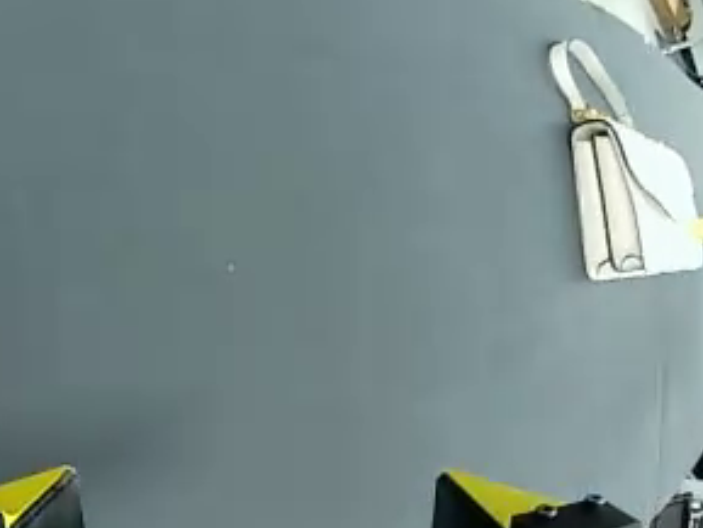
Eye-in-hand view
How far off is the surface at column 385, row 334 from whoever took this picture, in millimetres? 275 mm.
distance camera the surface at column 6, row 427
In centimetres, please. 15.8 cm.
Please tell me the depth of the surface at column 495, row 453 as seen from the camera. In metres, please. 0.327 m.
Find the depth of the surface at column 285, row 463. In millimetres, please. 231 mm.
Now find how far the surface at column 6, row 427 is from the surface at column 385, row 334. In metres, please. 0.191 m.
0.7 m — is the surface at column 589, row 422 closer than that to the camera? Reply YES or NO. YES.
